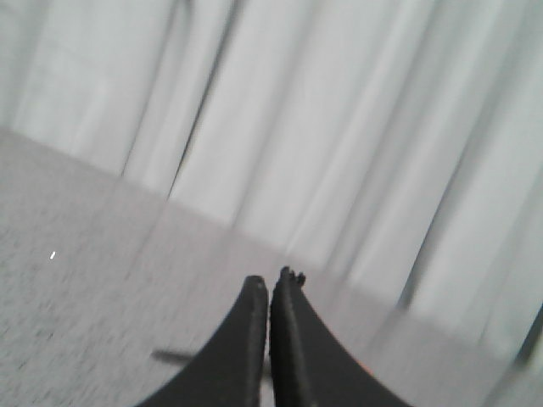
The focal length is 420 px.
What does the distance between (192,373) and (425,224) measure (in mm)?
649

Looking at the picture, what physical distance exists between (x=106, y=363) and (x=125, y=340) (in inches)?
1.17

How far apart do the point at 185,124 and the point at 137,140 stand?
2.98 inches

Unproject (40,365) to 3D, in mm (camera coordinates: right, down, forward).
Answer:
(-132, 102, 241)

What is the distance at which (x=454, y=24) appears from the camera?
1.983 ft

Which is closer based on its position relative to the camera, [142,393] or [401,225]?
[142,393]

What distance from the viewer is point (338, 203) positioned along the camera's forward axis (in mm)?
625

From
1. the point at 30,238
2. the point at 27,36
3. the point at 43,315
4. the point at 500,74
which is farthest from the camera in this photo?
the point at 500,74

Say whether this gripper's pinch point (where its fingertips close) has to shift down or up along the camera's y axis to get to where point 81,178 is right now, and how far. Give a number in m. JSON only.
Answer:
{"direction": "up", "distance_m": 0.044}

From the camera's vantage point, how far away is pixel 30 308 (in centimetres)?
28.2

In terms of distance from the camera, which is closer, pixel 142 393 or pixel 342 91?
pixel 142 393

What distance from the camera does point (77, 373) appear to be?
24.9 centimetres

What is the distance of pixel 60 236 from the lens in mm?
389

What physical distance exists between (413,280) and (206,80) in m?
0.455

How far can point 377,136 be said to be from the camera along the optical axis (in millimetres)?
610

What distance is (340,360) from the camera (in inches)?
2.91

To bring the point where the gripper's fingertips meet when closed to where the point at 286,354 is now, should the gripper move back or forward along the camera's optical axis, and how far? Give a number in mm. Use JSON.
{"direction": "back", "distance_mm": 32}

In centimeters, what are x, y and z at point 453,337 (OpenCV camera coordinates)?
(28.7, 23.8, 66.7)

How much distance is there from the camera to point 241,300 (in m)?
0.096

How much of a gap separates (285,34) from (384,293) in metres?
0.424

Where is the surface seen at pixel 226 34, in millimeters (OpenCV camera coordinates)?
(-61, -208, 574)

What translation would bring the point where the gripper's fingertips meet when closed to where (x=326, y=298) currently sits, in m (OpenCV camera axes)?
(0.073, 0.117, 0.442)

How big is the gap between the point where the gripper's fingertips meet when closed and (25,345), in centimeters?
20.7

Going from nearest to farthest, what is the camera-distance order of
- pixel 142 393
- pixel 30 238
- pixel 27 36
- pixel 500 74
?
1. pixel 142 393
2. pixel 30 238
3. pixel 27 36
4. pixel 500 74

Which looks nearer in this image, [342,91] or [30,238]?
[30,238]

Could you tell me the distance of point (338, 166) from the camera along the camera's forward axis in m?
0.607

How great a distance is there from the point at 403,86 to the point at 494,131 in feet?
0.520
